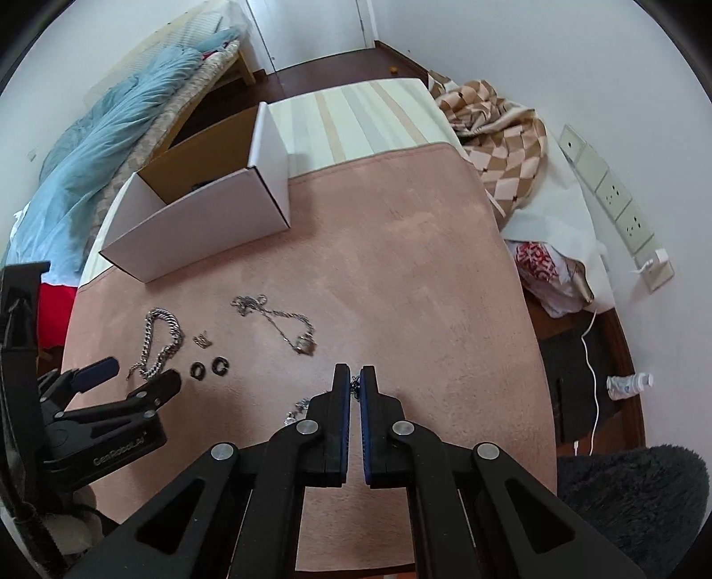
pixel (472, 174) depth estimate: 21.8 cm
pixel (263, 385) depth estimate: 16.9 cm
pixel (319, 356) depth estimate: 17.1 cm
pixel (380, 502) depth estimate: 12.9 cm
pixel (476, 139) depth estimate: 58.3 cm
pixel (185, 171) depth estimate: 24.3 cm
